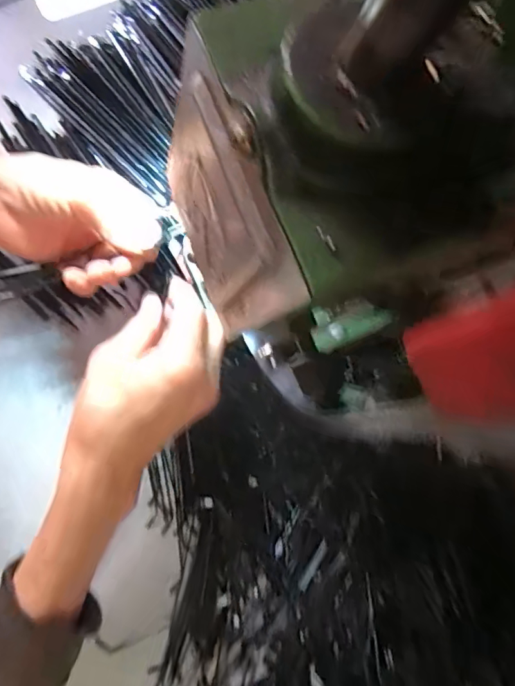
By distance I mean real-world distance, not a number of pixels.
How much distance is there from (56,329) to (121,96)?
0.19m

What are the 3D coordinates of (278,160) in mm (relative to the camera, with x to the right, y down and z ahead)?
(6, -48, 118)

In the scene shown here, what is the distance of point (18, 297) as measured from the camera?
1.143 feet

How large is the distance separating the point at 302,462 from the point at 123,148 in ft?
0.88

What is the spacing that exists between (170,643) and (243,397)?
0.508ft

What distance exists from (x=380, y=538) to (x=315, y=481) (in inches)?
2.34

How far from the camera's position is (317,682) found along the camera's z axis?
1.165ft

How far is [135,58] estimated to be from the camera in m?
0.36

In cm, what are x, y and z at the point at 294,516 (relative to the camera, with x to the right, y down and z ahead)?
(2.2, 10.6, 37.1)

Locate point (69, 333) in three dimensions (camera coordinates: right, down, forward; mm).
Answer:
(-141, -12, 360)

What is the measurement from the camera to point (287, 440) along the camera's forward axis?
368 millimetres

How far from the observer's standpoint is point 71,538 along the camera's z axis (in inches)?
10.68

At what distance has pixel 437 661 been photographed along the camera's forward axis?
36.0 centimetres

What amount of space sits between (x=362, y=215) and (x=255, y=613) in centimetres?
32.4

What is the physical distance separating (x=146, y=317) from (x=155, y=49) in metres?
0.24

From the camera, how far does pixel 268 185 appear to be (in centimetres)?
12.0

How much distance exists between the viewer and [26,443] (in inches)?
13.77

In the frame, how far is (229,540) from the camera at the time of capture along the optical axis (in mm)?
374
